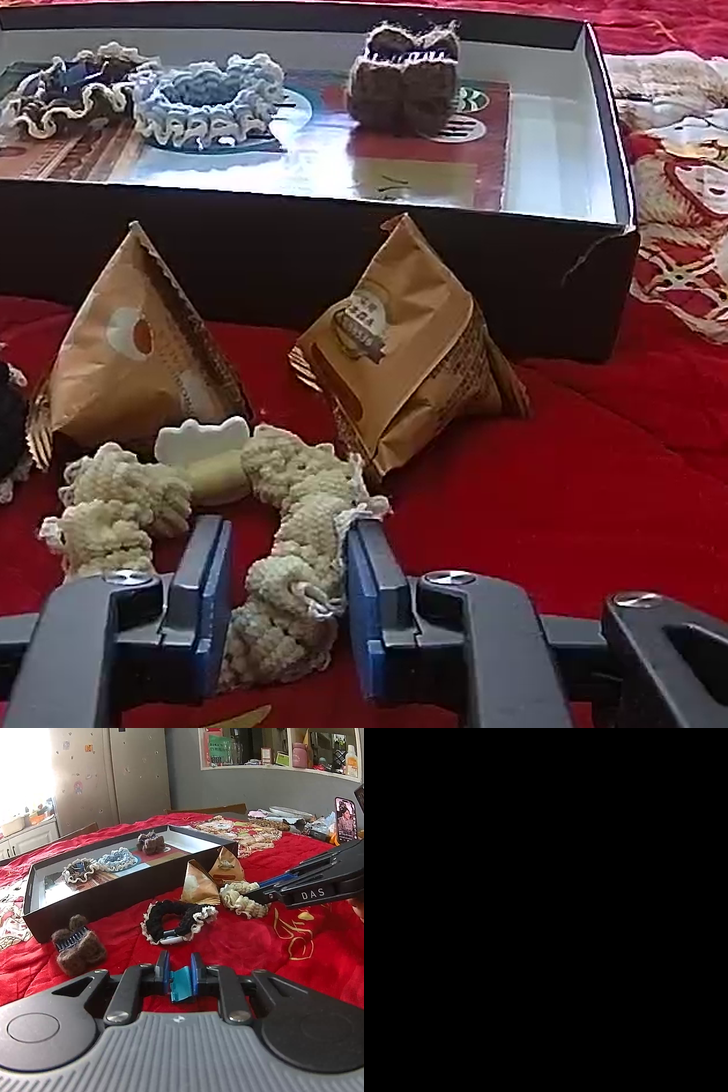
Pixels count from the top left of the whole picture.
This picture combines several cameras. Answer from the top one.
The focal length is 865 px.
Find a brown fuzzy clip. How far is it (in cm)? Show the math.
Position in the image: (404, 75)
Opposite edges: (349, 79), (459, 79)
Size in the image = 459 - 349 = 110 px
Physical size: about 4.4 cm
Distance from the camera = focal length * physical size / size in the image = 865 * 4.4 / 110 = 34.6 cm
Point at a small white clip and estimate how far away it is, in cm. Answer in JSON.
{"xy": [205, 460], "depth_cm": 17.4}
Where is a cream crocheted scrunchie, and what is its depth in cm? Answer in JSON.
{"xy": [296, 529], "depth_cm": 14.3}
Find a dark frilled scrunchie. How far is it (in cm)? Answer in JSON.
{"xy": [71, 91], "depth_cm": 36.2}
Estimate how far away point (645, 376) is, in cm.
21.8
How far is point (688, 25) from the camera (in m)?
0.50
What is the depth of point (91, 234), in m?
0.24
